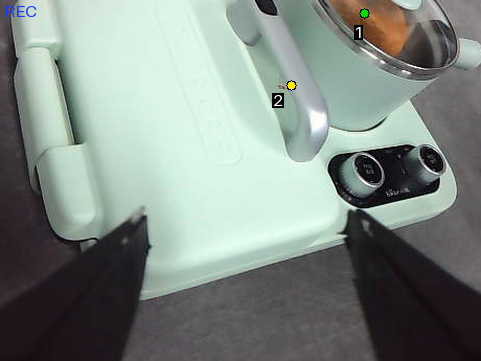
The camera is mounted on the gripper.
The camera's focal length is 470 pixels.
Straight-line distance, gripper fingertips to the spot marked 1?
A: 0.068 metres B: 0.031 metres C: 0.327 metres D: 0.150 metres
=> C
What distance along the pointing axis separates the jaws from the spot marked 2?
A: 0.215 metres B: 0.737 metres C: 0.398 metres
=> A
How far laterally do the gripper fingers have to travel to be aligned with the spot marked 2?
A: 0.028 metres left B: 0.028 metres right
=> B
